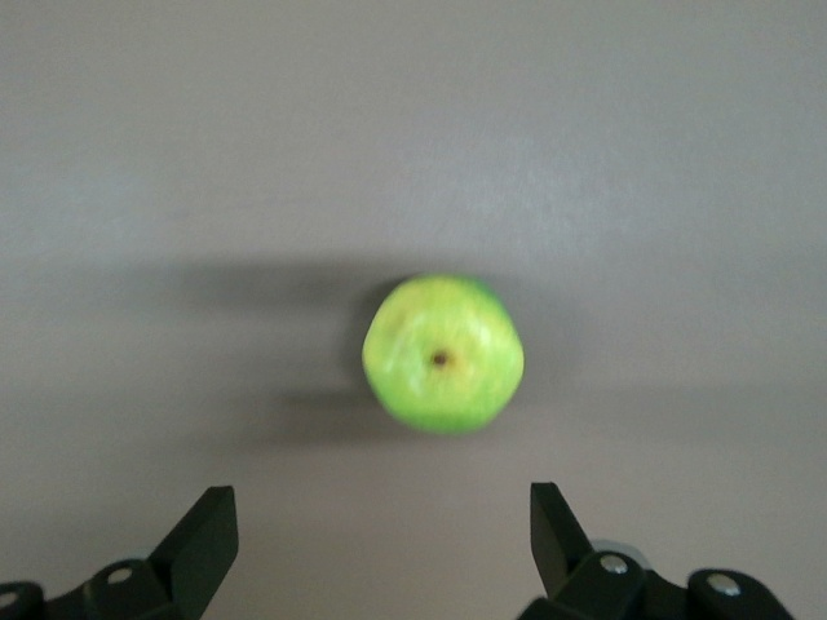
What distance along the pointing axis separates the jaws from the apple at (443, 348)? 74 millimetres
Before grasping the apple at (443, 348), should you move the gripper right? yes
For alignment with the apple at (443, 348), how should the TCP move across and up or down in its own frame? 24 millimetres to the right and 35 millimetres up
